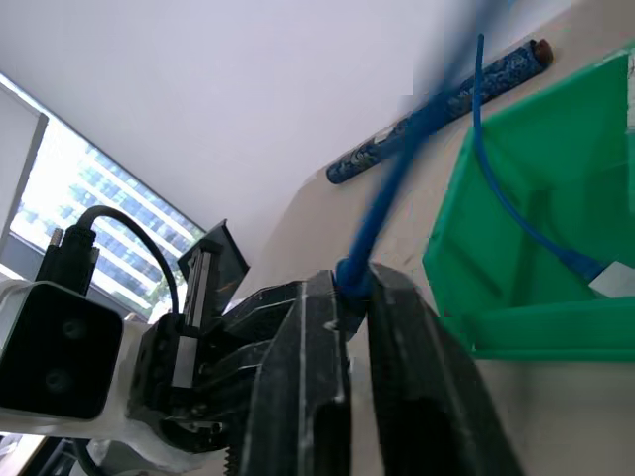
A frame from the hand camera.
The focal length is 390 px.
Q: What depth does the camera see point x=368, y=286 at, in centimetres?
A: 8.7 cm
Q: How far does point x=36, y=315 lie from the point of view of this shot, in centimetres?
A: 13.8 cm
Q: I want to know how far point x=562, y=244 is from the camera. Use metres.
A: 0.258 m
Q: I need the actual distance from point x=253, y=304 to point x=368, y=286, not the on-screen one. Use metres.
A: 0.092 m
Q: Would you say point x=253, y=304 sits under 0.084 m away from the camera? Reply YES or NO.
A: NO
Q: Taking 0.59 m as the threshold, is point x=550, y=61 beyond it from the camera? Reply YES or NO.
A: NO
